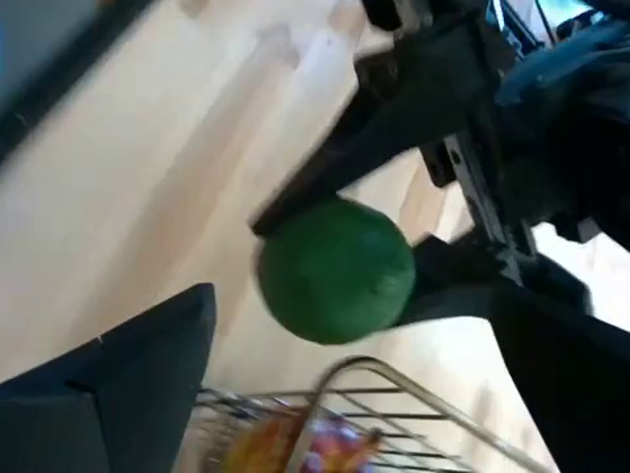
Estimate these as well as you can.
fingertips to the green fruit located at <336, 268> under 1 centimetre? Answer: no
